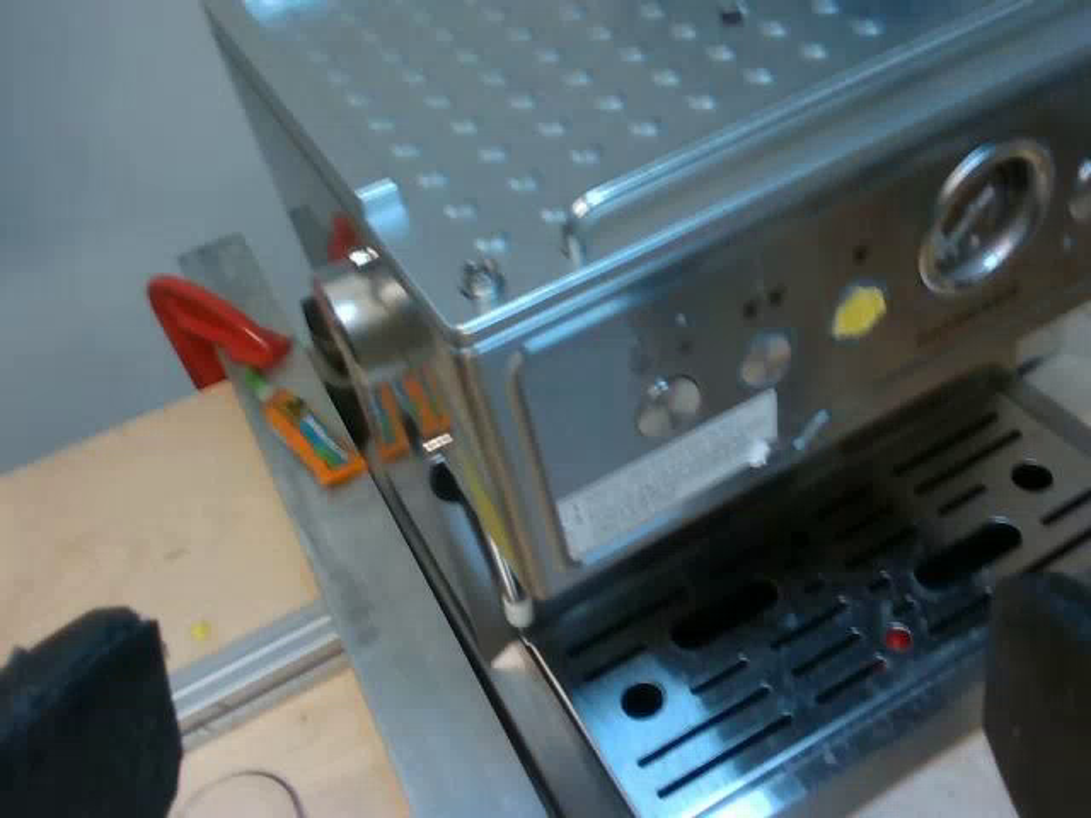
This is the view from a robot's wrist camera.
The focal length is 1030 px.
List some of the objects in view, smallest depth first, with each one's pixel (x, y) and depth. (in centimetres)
1. silver espresso machine: [672, 343], 25.1 cm
2. red clamp: [196, 321], 66.1 cm

